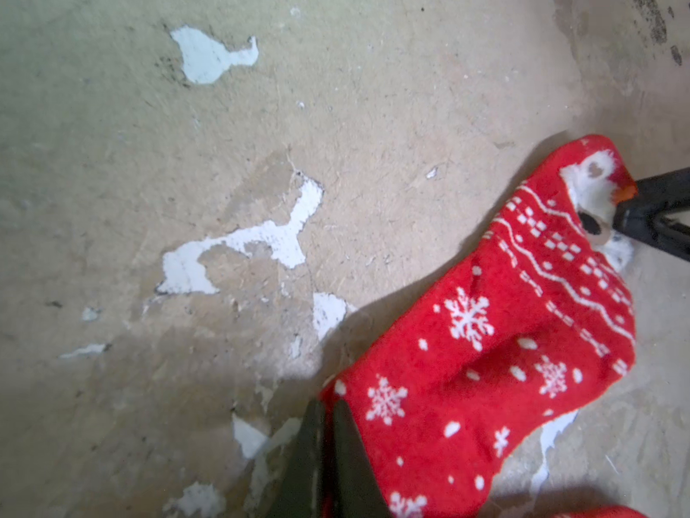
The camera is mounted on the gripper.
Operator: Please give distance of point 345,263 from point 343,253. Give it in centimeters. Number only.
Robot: 0.4
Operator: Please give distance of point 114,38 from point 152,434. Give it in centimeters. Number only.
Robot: 11.6
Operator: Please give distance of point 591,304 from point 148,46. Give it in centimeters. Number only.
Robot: 19.9
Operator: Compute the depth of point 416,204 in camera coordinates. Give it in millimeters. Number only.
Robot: 130
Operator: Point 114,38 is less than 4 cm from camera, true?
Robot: No.
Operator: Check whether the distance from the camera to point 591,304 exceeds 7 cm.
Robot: Yes.
